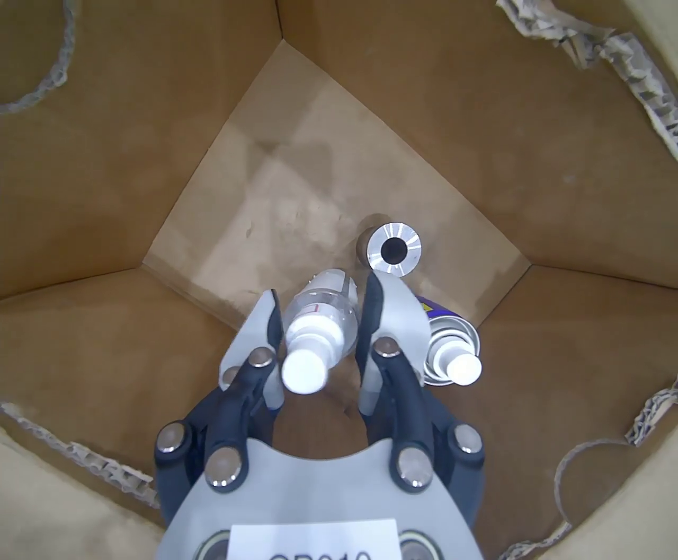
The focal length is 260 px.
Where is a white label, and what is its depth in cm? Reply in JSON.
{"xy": [315, 539], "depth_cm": 4.7}
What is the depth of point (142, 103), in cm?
12.1
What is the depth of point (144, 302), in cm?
19.0
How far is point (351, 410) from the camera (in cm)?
25.3
